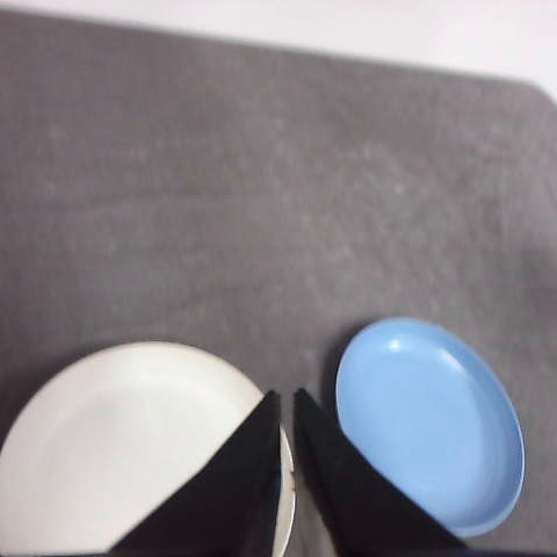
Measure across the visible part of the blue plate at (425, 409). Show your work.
Real size ≈ 19.8 cm
Edge pixels: (350, 344), (519, 493)
Size in pixels = √((519 - 350)² + (493 - 344)²) = 225 px
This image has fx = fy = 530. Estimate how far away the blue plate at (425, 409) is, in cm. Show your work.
Depth = focal length · real size / size in pixels = 530 · 19.8 / 225 = 46.6 cm
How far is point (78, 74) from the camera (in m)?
0.579
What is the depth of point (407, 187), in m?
0.713
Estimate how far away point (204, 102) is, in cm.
63.9
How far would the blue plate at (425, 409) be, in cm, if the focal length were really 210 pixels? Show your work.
Depth = focal length · real size / size in pixels = 210 · 19.8 / 225 = 18.5 cm
